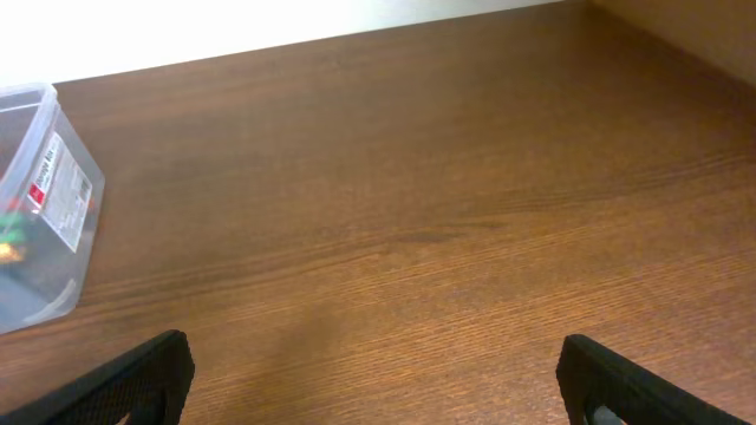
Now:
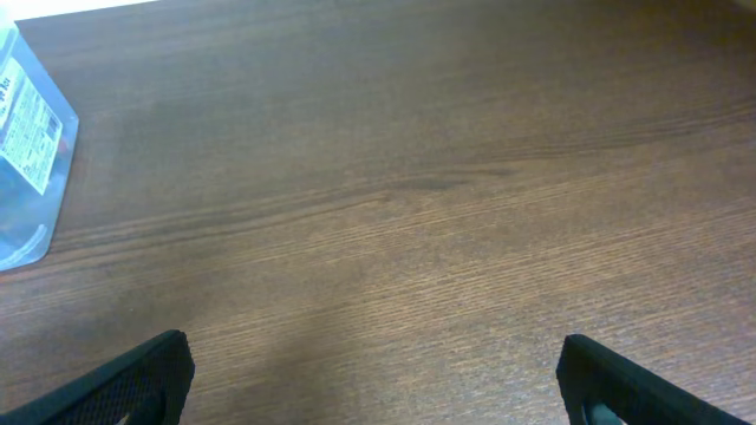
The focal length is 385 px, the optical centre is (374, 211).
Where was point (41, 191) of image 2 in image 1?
[74, 249]
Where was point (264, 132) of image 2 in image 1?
[274, 189]
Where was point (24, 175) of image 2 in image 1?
[61, 236]
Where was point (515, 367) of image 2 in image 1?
[507, 412]
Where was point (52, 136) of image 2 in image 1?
[84, 197]
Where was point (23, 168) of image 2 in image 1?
[60, 229]
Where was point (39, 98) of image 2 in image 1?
[74, 164]
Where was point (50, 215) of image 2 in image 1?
[79, 270]
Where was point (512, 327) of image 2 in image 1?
[503, 373]
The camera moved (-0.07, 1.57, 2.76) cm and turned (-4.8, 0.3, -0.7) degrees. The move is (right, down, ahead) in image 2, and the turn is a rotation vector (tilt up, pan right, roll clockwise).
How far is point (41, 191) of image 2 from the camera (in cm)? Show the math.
Match in image 1: (74, 249)
Lens distortion: small
Corrected for the turn = (74, 249) rotated by (4.8, -0.3, 0.7) degrees = (72, 213)
Disparity in x = 72 − 41 = 31 px
Pixels from centre = 72 − 374 = -302 px
Depth = (focal length × move right − pixels from centre × move ahead) ÷ disparity = (385 × (-0.07) − (-302) × 2.76) ÷ 31 = (-26.95 − (-833.52)) ÷ 31 = 806.57 ÷ 31 = 26.0 cm
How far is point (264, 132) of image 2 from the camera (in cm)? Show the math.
Match in image 1: (274, 189)
Lens distortion: small
Corrected for the turn = (274, 189) rotated by (4.8, -0.3, 0.7) degrees = (271, 155)
Disparity in y = 155 − 132 = 23 px
Pixels from centre = 155 − 211 = -56 px
Depth = (focal length × move down − pixels from centre × move ahead) ÷ disparity = (385 × 1.57 − (-56) × 2.76) ÷ 23 = (604.45 − (-154.56)) ÷ 23 = 759.01 ÷ 23 = 33.0 cm
